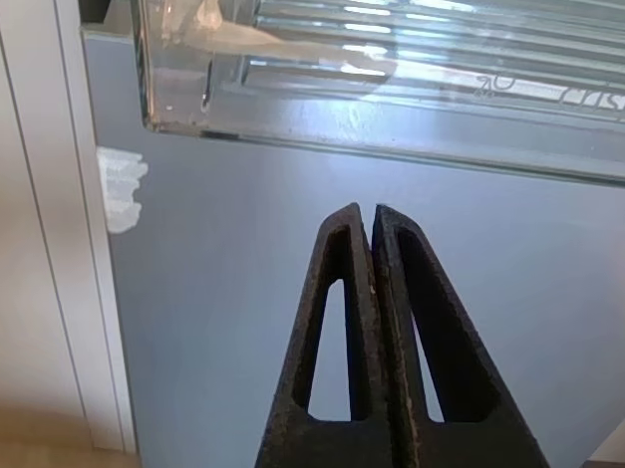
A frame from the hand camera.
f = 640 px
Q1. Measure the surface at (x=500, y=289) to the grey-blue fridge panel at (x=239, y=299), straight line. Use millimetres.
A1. roughly 265 mm

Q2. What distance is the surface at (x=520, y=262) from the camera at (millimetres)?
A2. roughly 621 mm

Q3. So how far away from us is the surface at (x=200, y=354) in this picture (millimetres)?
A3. roughly 736 mm

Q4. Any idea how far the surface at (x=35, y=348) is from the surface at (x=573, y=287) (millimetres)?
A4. roughly 692 mm

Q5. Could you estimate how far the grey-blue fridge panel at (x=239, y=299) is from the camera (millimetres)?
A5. roughly 666 mm

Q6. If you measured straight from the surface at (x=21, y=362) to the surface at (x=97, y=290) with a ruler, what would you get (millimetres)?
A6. roughly 217 mm

